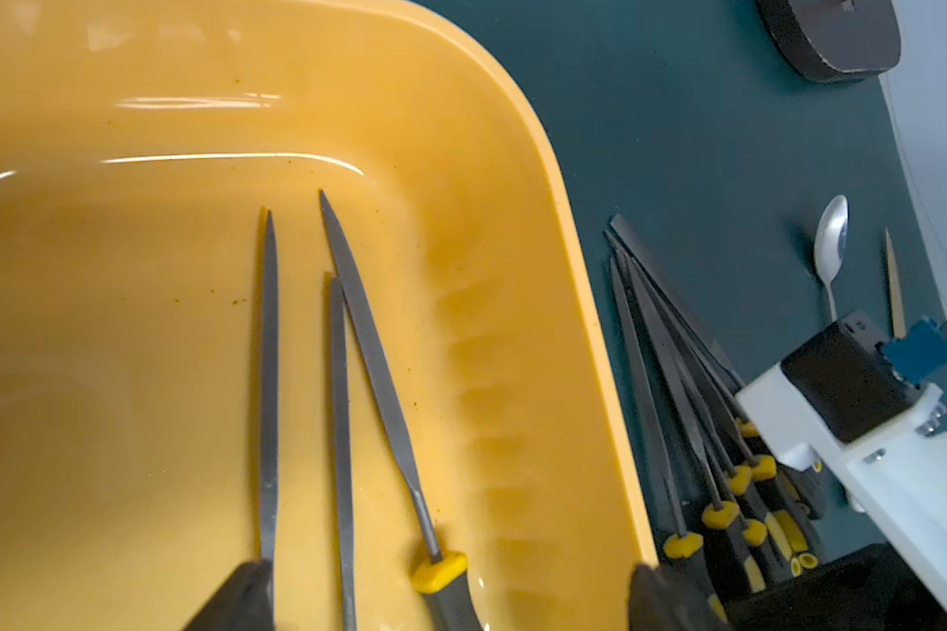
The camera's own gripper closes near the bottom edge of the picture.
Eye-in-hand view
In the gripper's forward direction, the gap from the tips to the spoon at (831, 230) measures 282 mm.
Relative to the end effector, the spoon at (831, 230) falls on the right.
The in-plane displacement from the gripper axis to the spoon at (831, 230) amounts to 234 mm right and 63 mm down.
